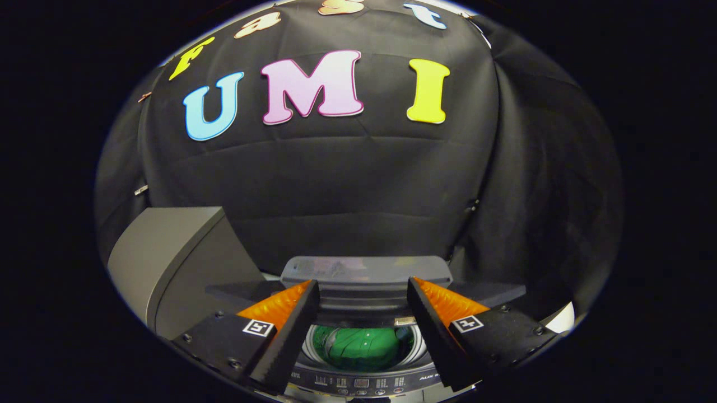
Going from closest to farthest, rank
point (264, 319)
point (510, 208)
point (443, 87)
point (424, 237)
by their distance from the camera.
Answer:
point (264, 319) < point (443, 87) < point (510, 208) < point (424, 237)

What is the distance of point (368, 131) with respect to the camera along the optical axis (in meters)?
0.50

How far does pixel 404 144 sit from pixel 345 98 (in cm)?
24.3

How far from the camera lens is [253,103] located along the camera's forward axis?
42.5 cm

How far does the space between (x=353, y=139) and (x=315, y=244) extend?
504mm

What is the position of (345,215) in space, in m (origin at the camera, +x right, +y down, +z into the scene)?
(-0.068, 0.027, 0.672)

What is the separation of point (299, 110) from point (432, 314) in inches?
23.55

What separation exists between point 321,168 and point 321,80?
0.33m

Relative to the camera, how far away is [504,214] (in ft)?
1.82

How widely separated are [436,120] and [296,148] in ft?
1.50

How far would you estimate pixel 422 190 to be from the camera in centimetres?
61.7

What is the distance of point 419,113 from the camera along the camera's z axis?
0.47m

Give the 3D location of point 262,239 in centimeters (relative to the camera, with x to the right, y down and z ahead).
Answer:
(-45.2, 15.8, 72.0)

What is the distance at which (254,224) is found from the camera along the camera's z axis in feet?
2.20

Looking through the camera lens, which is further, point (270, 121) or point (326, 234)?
point (326, 234)

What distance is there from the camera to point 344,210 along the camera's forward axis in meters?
0.66

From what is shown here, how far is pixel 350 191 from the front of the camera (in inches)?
24.47

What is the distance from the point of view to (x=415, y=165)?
56.2cm

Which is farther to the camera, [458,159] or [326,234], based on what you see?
[326,234]

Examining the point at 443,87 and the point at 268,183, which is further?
the point at 268,183

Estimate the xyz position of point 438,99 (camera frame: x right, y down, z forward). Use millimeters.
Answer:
(231, -393, 441)

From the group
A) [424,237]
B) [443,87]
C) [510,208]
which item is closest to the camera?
[443,87]

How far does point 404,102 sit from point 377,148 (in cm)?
19.2
